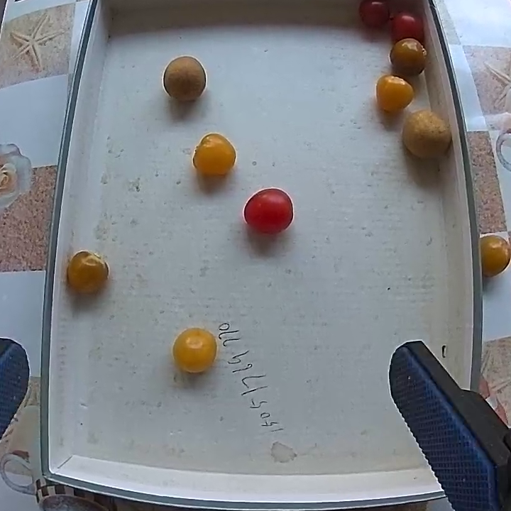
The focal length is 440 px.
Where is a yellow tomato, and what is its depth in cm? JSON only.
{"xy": [193, 351], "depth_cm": 20.2}
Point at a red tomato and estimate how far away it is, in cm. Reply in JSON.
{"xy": [267, 213], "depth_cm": 21.3}
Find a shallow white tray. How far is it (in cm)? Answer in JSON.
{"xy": [292, 421], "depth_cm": 20.4}
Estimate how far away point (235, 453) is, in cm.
20.4
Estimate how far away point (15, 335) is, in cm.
23.6
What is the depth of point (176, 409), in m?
0.212
